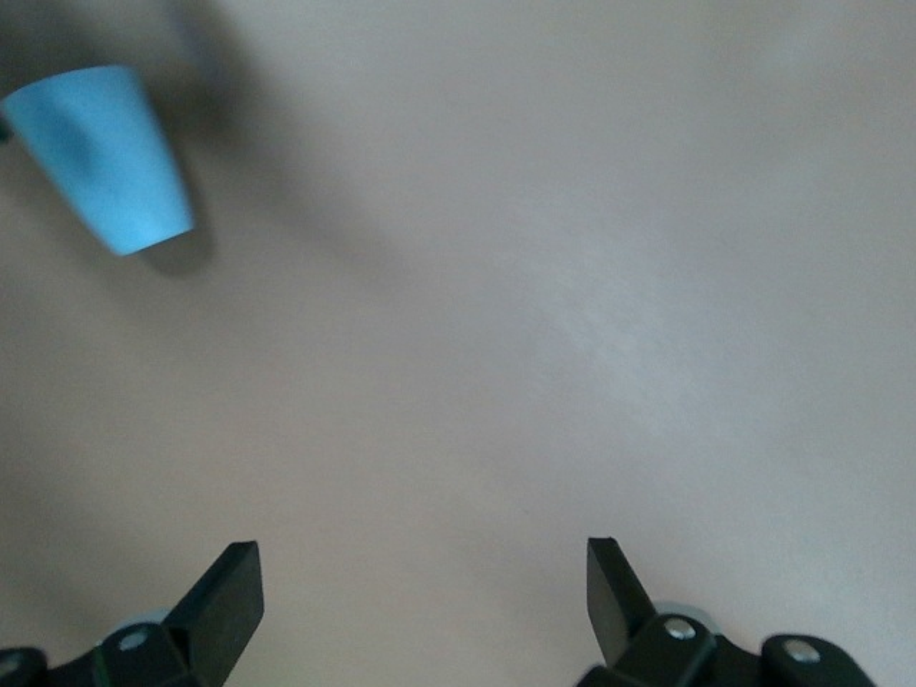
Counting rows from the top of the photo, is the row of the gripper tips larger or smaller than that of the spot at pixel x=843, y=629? The row number is smaller for the gripper tips.
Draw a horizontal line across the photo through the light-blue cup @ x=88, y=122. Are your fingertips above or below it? The fingertips appear below the light-blue cup @ x=88, y=122 in the photo.
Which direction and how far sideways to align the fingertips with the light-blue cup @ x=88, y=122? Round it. 9 inches left, approximately.
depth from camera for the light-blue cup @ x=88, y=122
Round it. Around 13 inches.
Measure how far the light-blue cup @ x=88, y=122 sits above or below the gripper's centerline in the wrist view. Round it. Estimate: 7 inches up.
